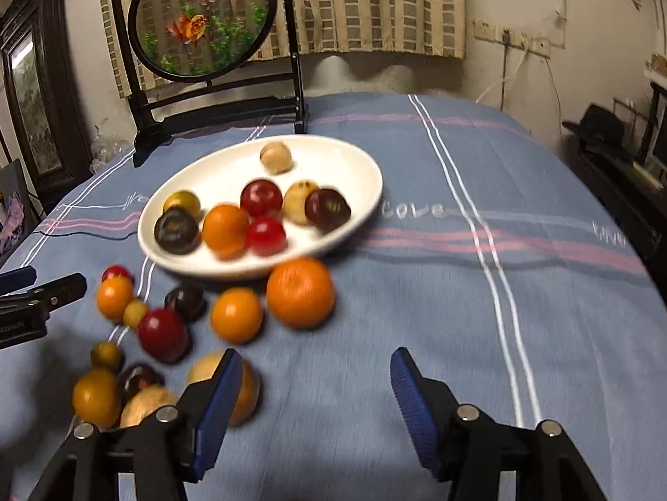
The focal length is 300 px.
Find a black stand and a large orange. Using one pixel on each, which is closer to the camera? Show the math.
Black stand: at (285, 110), depth ≈ 50.0 cm
Large orange: at (301, 295), depth ≈ 18.7 cm
Comparison: 18.7 < 50.0
Closer: large orange
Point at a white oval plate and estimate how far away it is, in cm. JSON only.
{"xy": [326, 161], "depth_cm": 34.8}
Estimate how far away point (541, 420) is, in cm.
13.2
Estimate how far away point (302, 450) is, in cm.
14.6
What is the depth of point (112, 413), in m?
0.150
